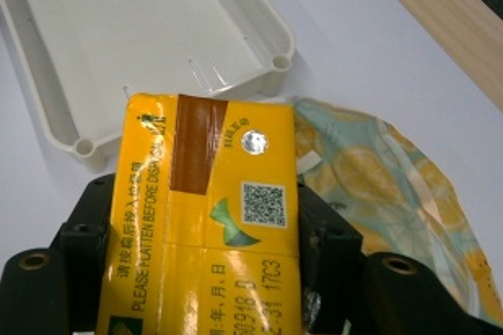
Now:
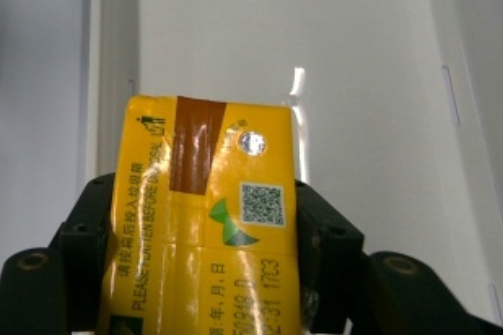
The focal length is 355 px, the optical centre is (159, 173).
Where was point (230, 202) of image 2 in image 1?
moved
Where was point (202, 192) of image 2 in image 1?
moved
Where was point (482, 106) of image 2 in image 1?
out of view
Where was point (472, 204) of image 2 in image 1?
[224, 5]
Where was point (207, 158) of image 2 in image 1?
moved
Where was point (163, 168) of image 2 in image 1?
moved
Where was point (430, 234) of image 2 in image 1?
[210, 26]
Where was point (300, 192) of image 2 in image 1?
on the gripper
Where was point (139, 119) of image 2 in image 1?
moved
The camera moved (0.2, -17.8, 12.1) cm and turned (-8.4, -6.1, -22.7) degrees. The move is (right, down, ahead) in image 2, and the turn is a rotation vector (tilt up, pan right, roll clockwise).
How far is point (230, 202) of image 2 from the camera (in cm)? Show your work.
Match in image 1: it moved, so can't triangulate
Estimated depth ~ 7.3 cm
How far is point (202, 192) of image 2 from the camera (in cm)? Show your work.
Match in image 1: it moved, so can't triangulate
Estimated depth ~ 7.3 cm
